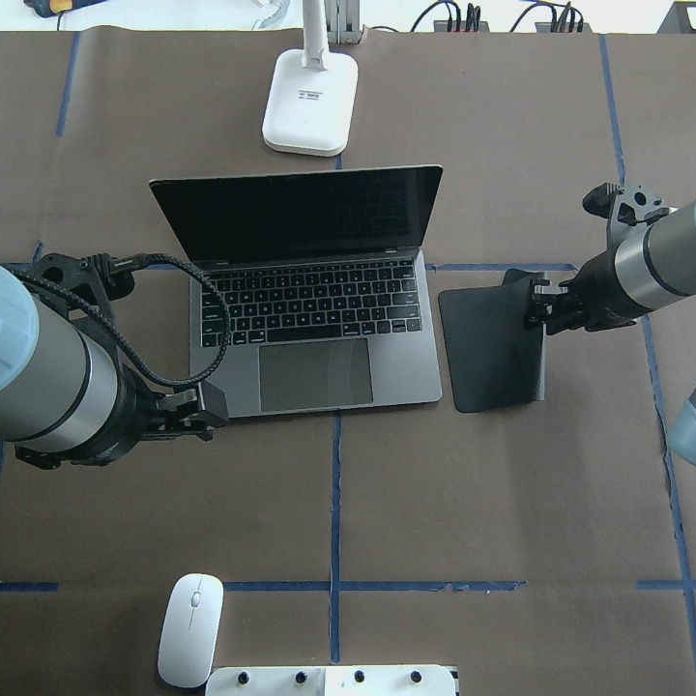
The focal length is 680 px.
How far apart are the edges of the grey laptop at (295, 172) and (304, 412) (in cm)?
33.8
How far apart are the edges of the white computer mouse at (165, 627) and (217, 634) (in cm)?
5.6
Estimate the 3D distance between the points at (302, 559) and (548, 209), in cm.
56.6
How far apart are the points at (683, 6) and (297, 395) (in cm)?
92.2
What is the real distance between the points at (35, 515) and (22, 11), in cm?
91.7
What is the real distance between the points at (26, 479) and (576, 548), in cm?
64.3
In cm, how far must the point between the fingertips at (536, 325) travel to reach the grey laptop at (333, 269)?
26.9
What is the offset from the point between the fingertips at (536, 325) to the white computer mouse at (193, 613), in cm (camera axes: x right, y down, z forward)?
-39.4, 31.0, -10.7
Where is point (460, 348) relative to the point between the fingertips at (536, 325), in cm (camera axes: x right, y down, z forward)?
-8.8, 2.8, 3.0
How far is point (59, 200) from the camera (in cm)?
93.1
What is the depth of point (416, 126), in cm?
98.0
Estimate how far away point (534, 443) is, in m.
0.818
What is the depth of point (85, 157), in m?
0.950
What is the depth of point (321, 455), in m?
0.807
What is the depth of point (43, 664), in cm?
72.6
